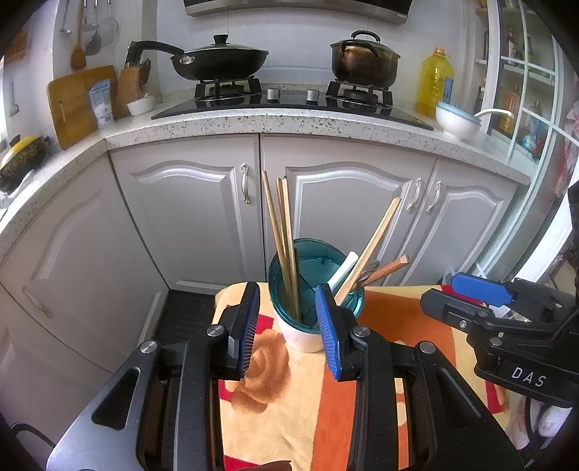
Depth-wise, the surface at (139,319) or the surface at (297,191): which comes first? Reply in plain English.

Comparing the surface at (139,319) with the surface at (297,191), the nearer to the camera is the surface at (297,191).

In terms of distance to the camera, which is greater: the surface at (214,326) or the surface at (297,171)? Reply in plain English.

Of the surface at (214,326) and the surface at (297,171), the one sitting further away is the surface at (297,171).

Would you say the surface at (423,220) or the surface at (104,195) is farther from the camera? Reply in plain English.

When the surface at (423,220) and the surface at (104,195) are compared by camera distance, the farther is the surface at (423,220).

